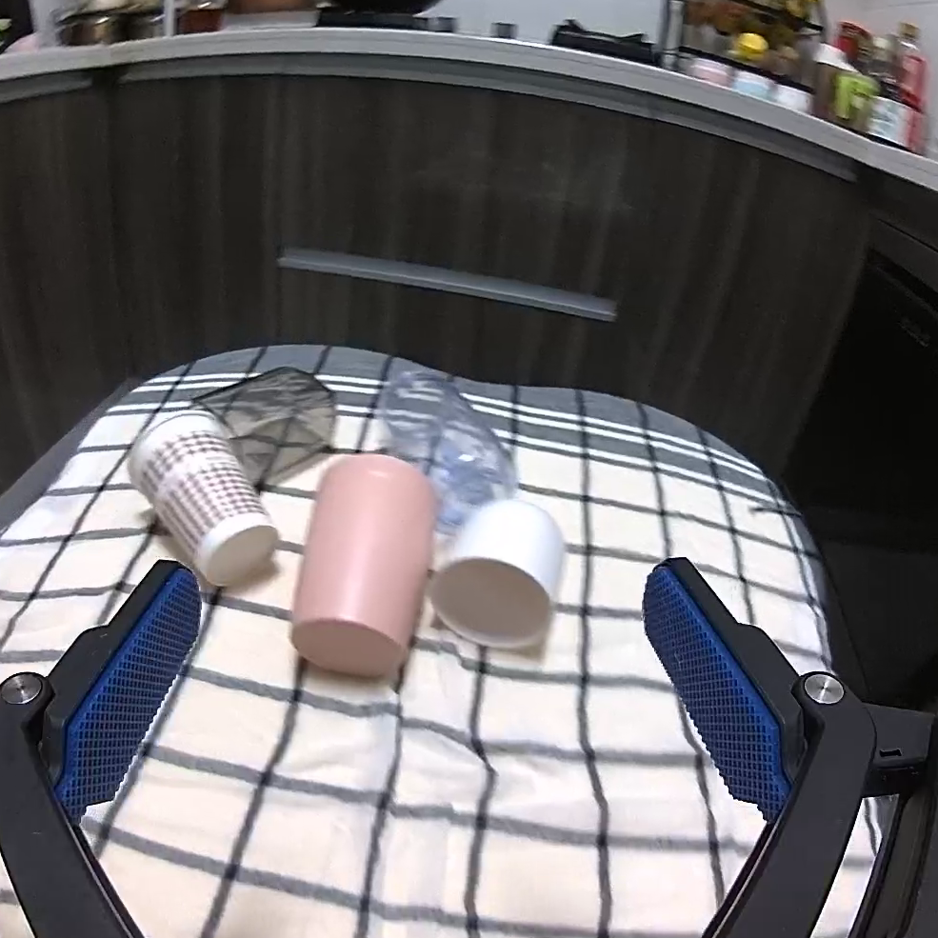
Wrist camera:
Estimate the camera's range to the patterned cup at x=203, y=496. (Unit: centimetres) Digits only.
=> 30.9
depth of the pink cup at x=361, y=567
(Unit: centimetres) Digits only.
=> 27.6
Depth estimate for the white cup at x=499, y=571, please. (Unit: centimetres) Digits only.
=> 28.0
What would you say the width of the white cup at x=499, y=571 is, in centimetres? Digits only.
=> 6.0
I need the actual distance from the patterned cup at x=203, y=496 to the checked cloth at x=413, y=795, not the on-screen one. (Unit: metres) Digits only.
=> 0.193
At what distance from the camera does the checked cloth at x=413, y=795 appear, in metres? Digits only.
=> 0.225
